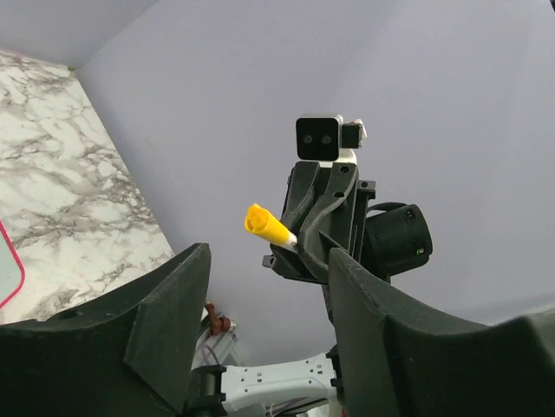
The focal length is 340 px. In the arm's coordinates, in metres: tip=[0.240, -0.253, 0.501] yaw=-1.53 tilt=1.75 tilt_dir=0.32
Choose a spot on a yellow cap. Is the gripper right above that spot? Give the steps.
Yellow cap: at (267, 226)
Spot straight below the gripper: left of the picture
Gap right in the picture ~ -0.009 m, ignoring height (the point only appears right of the landing spot because of the viewpoint)
Gap up in the picture ~ 0.005 m
Picture right, in the arm's axes = (cos(yaw), sin(yaw)) = (cos(-1.53), sin(-1.53)) = (0.041, -0.999)
Picture up, in the arm's axes = (-sin(yaw), cos(yaw)) = (0.999, 0.041)
Move = gap right * picture right + gap up * picture up = -0.009 * (0.041, -0.999) + 0.005 * (0.999, 0.041) = (0.005, 0.009) m
Target = tip + move = (0.240, -0.253) + (0.005, 0.009) = (0.245, -0.244) m
Length of the move = sqrt(0.005**2 + 0.009**2) = 0.010 m
Lined up (within 0.02 m)? 0.010 < 0.02, so yes
